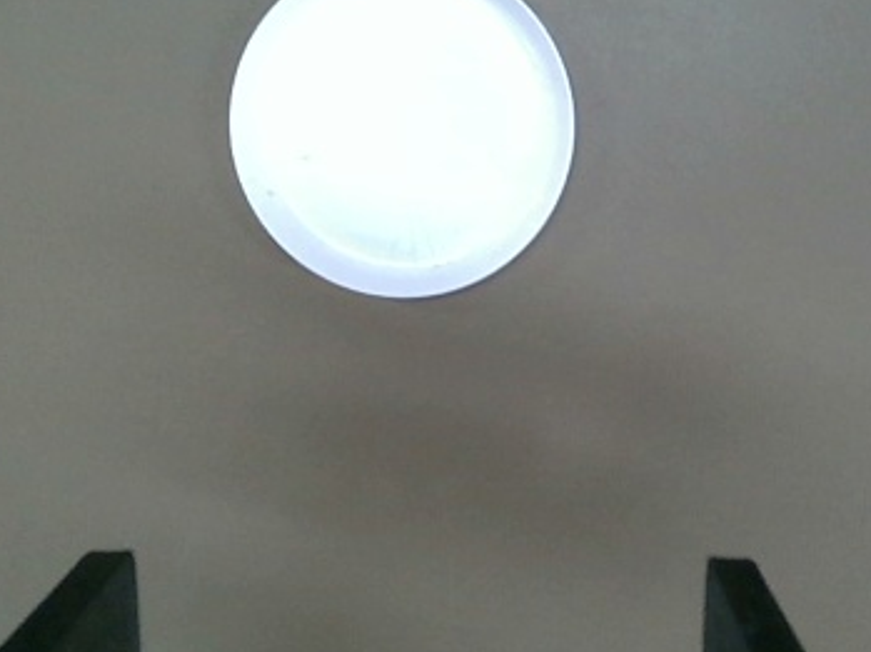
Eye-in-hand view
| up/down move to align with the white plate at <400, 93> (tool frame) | up 9.1cm |
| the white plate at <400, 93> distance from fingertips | 39.3cm |
